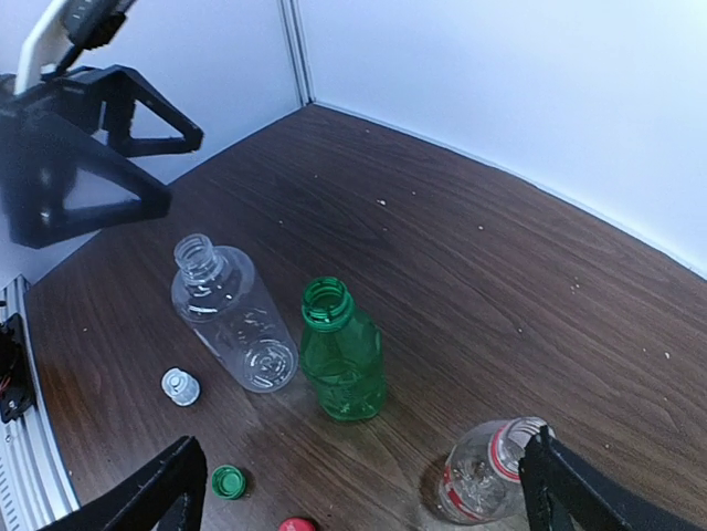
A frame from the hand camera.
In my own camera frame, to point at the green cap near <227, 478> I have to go down.
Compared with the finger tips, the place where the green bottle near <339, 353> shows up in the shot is higher.
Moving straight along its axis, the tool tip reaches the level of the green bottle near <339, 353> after 12.6 cm.
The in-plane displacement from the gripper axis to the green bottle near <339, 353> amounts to 1.4 cm to the left and 5.7 cm down.
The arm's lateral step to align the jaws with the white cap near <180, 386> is 17.6 cm to the left.
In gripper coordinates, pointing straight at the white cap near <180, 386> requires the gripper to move down.
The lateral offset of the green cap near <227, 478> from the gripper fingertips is 11.9 cm to the left.
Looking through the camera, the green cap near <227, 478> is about 28.1 cm away.
